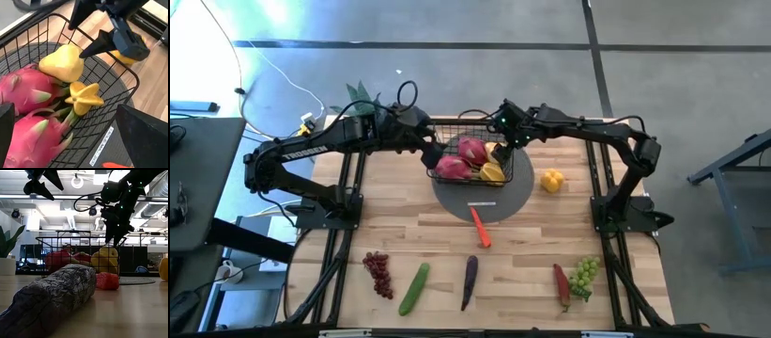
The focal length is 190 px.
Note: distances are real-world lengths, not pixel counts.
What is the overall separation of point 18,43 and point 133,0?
12.16 inches

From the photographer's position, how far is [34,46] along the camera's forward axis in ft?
1.543

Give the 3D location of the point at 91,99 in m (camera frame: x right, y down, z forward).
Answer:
(0.012, 0.031, 0.370)

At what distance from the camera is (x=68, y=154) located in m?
0.375

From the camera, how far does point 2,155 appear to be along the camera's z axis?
82mm

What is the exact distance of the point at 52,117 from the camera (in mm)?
348

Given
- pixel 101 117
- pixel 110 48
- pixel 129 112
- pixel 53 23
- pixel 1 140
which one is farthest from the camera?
pixel 53 23

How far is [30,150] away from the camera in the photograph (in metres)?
0.271

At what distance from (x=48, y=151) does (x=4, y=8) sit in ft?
6.067

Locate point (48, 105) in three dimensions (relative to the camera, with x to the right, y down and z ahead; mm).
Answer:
(-71, 43, 358)

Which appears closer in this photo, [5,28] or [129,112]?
[129,112]

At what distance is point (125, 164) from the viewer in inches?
15.98

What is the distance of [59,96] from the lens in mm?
386

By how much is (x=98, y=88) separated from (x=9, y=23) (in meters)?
1.593

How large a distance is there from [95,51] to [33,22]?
0.272 m

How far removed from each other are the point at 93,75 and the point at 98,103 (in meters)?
0.125

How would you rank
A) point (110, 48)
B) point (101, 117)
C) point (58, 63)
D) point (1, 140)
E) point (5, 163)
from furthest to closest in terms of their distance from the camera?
point (101, 117) > point (58, 63) > point (110, 48) > point (5, 163) > point (1, 140)

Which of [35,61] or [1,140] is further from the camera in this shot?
[35,61]

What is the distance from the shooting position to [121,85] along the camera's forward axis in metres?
0.503

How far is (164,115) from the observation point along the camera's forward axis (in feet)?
1.652

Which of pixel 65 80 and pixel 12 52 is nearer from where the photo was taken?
pixel 65 80

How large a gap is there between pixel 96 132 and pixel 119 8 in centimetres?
25.8

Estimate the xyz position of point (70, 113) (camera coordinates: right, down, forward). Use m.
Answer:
(-0.027, 0.058, 0.361)
